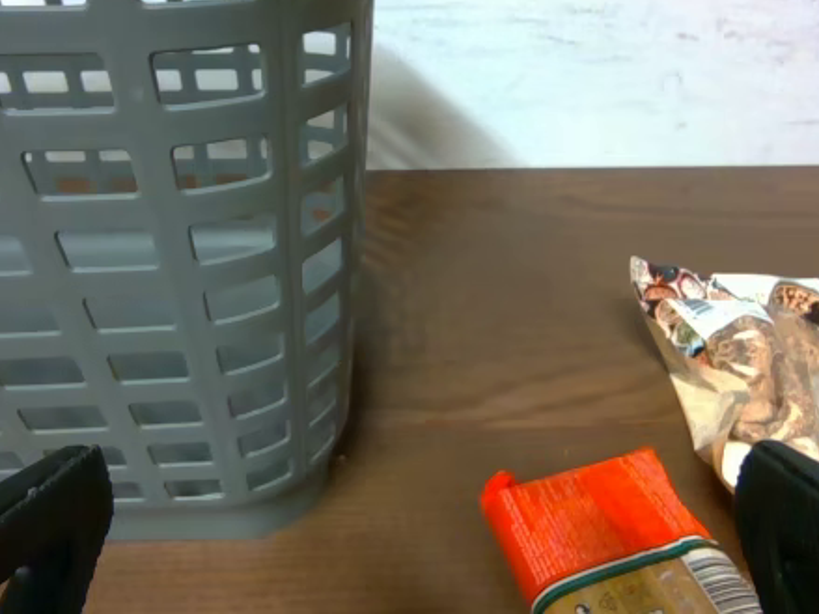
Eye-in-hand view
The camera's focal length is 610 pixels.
finger-to-grey basket at (178, 288) gap	11cm
